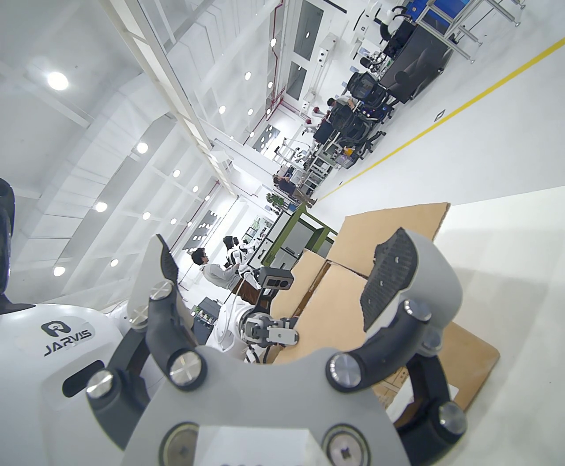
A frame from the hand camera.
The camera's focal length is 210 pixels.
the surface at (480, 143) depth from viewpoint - 1301 millimetres
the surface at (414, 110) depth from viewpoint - 2989 millimetres
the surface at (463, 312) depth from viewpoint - 308 millimetres
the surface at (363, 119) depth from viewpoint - 4116 millimetres
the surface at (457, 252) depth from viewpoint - 376 millimetres
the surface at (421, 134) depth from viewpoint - 2313 millimetres
